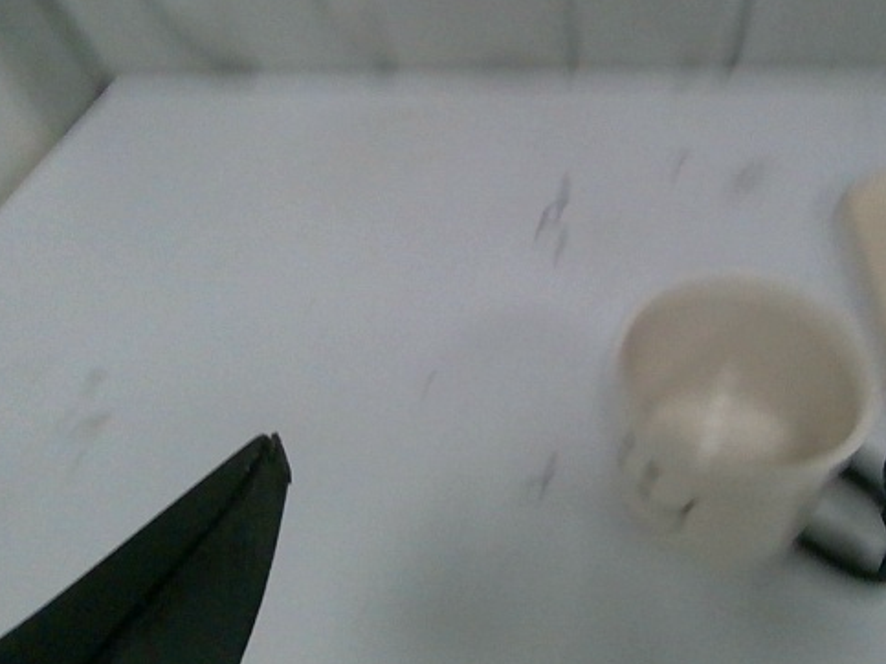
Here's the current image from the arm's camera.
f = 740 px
Operator: Is the separation between the mug and the tool tip below 400 mm? True or false?
Robot: True.
